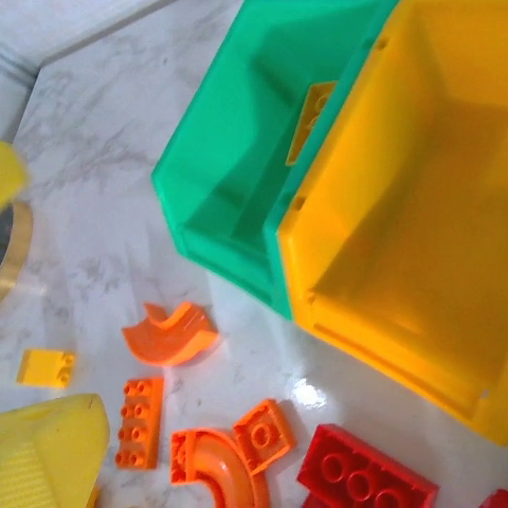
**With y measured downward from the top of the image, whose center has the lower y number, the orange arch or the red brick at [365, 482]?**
the orange arch

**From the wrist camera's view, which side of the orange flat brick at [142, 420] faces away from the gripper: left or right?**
left

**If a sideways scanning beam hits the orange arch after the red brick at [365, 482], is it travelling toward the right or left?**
left

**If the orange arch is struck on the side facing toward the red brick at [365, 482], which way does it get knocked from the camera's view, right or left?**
left

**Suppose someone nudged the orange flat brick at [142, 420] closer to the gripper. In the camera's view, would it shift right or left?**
right

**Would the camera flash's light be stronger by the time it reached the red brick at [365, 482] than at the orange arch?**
yes

